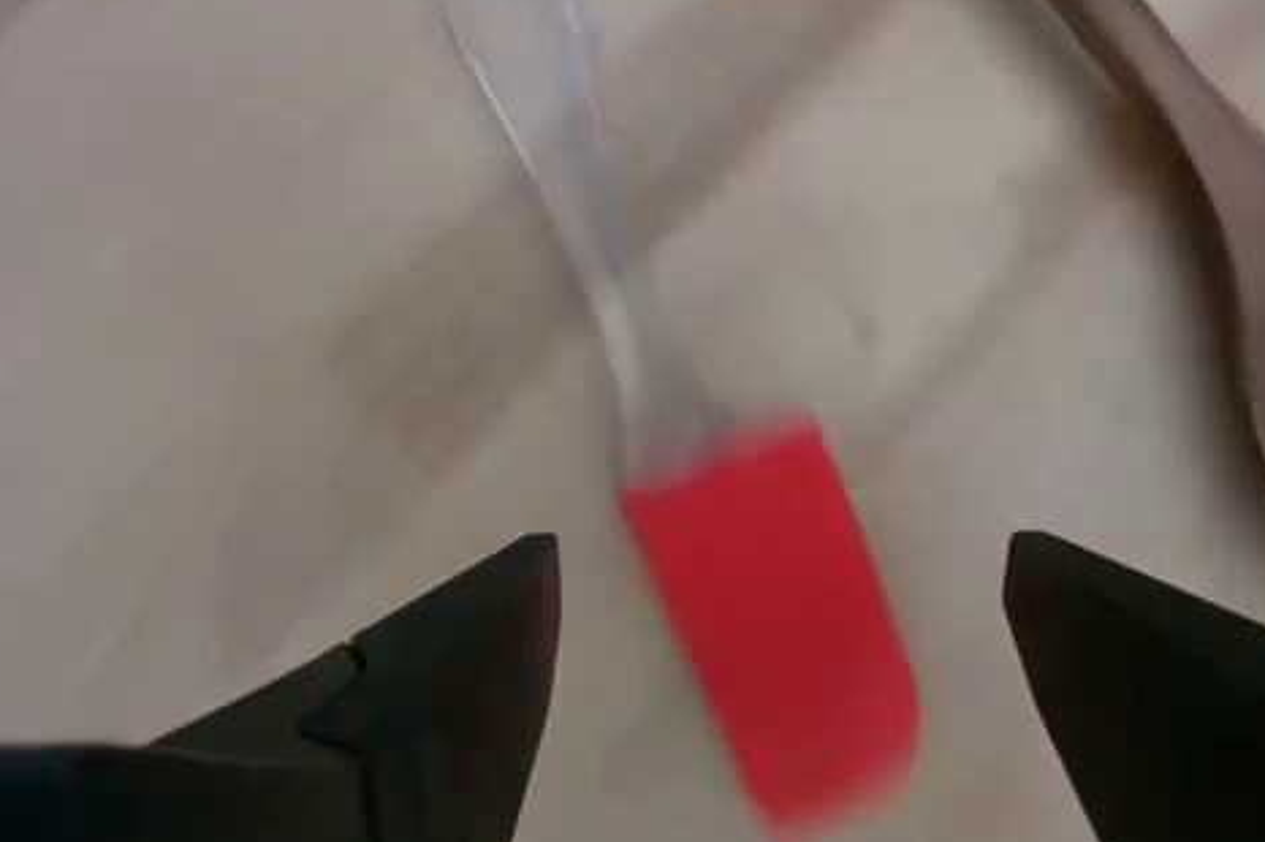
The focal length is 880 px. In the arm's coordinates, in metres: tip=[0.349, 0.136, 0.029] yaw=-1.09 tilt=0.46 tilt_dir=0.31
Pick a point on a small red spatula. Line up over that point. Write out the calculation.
Small red spatula: pixel (775, 615)
Spot straight below the gripper: (748, 556)
Error right in the picture ~ 0.004 m
Error up in the picture ~ -0.009 m
Picture right, in the arm's axes = (cos(yaw), sin(yaw)) = (cos(-1.09), sin(-1.09)) = (0.462, -0.887)
Picture up, in the arm's axes = (-sin(yaw), cos(yaw)) = (0.887, 0.462)
Move = error right * picture right + error up * picture up = 0.004 * (0.462, -0.887) + (-0.009) * (0.887, 0.462) = (-0.006, -0.008) m
Target = tip + move = (0.349, 0.136) + (-0.006, -0.008) = (0.343, 0.128) m
Distance to move = sqrt((-0.006)**2 + (-0.008)**2) = 0.010 m
Lined up before moving (within 0.02 m)? 0.010 < 0.02, so yes
